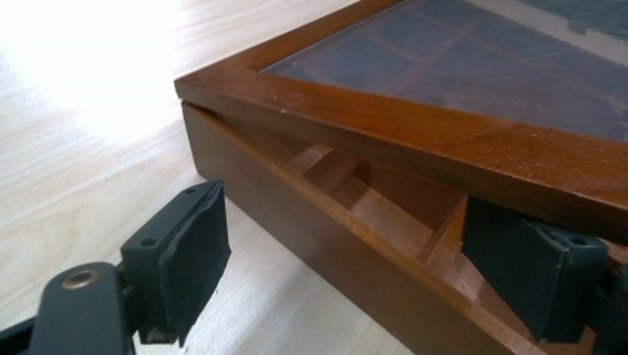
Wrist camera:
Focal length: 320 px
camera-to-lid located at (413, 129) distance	0.087 m
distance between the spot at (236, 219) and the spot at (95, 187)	0.080 m
